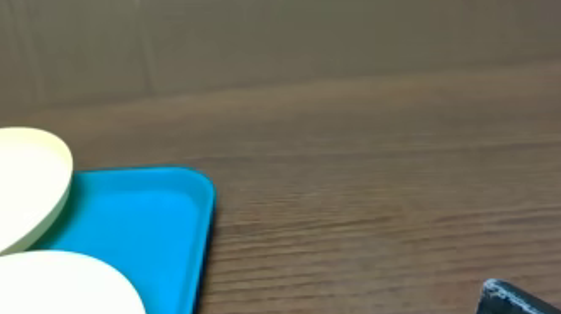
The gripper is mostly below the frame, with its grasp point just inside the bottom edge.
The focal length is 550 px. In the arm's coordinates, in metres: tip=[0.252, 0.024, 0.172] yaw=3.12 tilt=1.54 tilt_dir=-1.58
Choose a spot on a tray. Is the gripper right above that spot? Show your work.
Tray: at (136, 220)
Going straight down, the gripper lands: below the picture
Error right in the picture: about -0.088 m
Error up in the picture: about 0.275 m
Picture right, in the arm's axes = (cos(yaw), sin(yaw)) = (cos(3.12), sin(3.12)) = (-1.000, 0.022)
Picture up, in the arm's axes = (-sin(yaw), cos(yaw)) = (-0.022, -1.000)
Move = error right * picture right + error up * picture up = -0.088 * (-1.000, 0.022) + 0.275 * (-0.022, -1.000) = (0.082, -0.277) m
Target = tip + move = (0.252, 0.024) + (0.082, -0.277) = (0.334, -0.253) m
Distance to move = sqrt(0.082^2 + (-0.277)^2) = 0.289 m
Lined up (within 0.02 m)? 0.289 >= 0.02, so no
